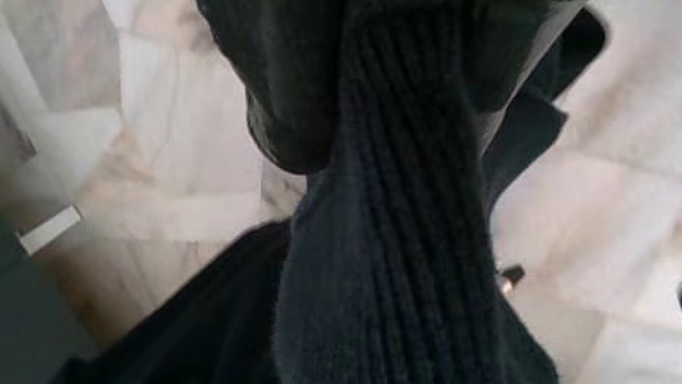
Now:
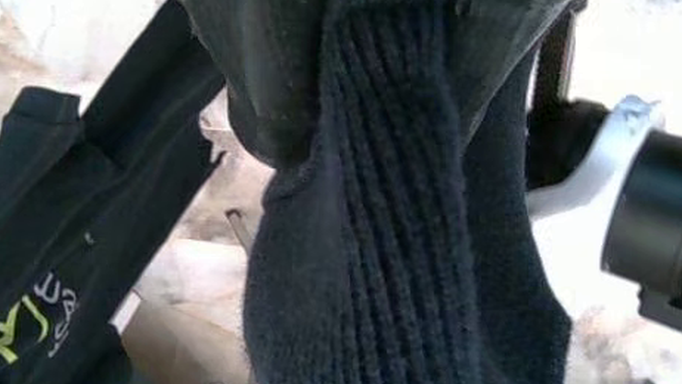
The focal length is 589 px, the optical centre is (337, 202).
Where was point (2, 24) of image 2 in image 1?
[121, 138]
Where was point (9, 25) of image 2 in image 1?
[128, 140]
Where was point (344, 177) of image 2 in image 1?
on the gripper
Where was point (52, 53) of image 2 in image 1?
[163, 168]
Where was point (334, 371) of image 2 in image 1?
on the gripper
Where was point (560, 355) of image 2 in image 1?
on the gripper
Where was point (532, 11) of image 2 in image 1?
on the gripper
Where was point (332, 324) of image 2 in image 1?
on the gripper
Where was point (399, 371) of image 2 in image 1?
on the gripper
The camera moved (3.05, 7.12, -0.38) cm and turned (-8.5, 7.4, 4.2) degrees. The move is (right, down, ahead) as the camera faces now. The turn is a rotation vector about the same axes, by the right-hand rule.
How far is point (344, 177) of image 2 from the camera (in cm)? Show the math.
Same point in image 1: it moves with the camera, so can't triangulate
Estimated depth ≈ 5.9 cm
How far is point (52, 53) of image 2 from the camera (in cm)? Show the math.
Same point in image 1: (163, 168)
Lens distortion: small
With the camera's turn undone = (163, 168) rotated by (8.5, -7.4, -4.2) degrees = (67, 92)
Disparity in y = 92 - 53 = 39 px
Pixels from centre = 92 - 202 = -110 px
Depth = (focal length * move down - pixels from centre * move ahead) / disparity = (589 * 7.12 - (-110) * (-0.38)) / 39 = (4193.68 - 41.8) / 39 = 4151.88 / 39 = 106.5 cm
